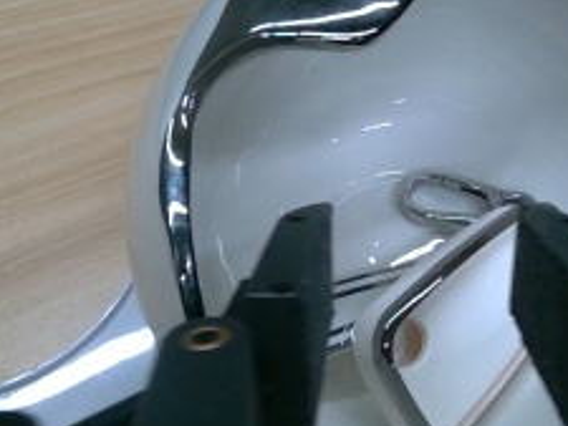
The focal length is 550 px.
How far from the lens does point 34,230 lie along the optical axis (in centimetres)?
20.9

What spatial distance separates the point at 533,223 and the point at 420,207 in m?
0.084

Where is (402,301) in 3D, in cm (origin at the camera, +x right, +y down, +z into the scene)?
(2.9, 2.1, 12.9)

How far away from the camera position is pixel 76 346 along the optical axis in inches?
6.86

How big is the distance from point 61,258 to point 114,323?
0.041 m

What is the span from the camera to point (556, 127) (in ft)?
0.484

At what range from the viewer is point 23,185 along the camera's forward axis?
21.7cm

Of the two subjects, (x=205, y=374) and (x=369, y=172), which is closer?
(x=205, y=374)

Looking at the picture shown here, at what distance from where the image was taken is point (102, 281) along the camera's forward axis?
198 millimetres

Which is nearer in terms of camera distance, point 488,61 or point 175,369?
point 175,369

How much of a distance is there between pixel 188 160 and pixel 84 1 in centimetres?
20.0

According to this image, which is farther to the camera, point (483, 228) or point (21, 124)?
point (21, 124)

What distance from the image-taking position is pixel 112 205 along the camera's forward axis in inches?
8.30

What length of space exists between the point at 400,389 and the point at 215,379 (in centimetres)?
7.3

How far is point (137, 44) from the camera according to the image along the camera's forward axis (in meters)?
0.245

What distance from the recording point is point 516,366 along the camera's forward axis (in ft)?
0.437

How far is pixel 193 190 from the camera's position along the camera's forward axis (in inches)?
3.54

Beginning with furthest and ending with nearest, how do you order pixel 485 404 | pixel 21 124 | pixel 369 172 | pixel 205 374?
pixel 21 124 → pixel 369 172 → pixel 485 404 → pixel 205 374

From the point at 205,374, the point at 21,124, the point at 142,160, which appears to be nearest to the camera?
the point at 205,374

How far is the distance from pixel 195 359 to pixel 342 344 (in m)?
0.074

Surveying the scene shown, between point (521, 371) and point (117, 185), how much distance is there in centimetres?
15.5

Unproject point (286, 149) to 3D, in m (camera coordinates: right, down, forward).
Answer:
(0.001, -0.017, 0.149)

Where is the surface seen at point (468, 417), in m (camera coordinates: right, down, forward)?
(0.044, 0.050, 0.127)
